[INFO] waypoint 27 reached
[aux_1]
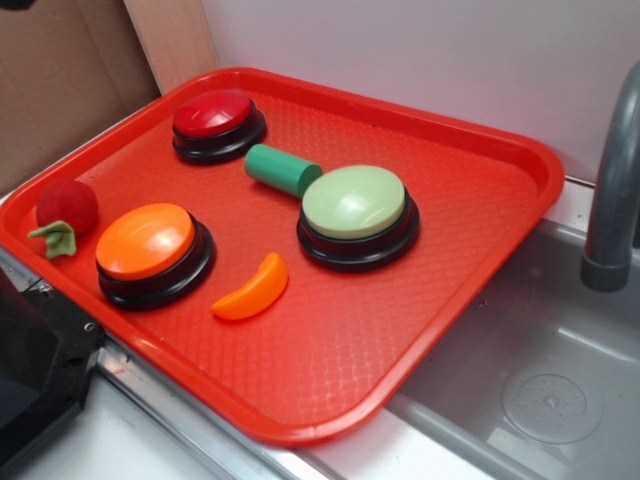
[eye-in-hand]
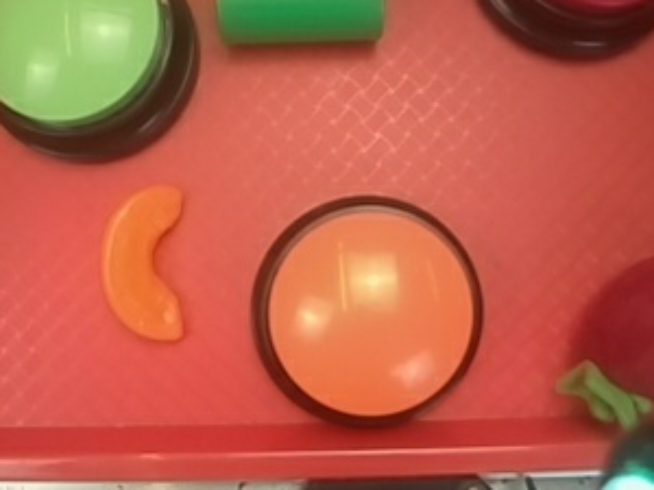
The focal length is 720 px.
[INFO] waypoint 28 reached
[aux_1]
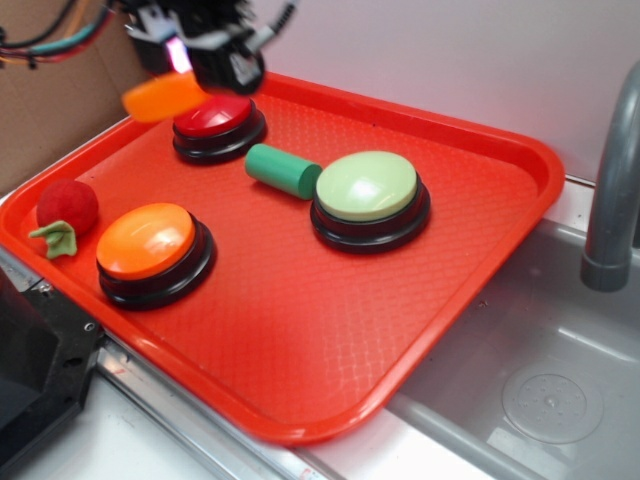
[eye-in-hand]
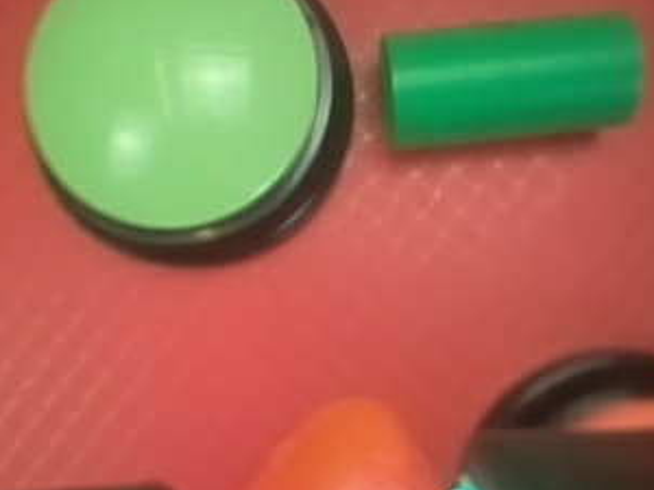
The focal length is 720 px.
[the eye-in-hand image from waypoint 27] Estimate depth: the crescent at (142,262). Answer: about 0.275m
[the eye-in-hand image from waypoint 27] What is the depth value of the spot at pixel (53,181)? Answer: about 0.289m
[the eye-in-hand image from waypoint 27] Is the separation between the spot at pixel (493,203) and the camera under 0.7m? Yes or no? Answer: yes
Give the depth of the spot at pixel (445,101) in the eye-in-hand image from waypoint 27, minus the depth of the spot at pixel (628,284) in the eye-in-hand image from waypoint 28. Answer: 0.092m
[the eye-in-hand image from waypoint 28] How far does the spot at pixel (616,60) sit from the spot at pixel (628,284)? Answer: about 0.063m
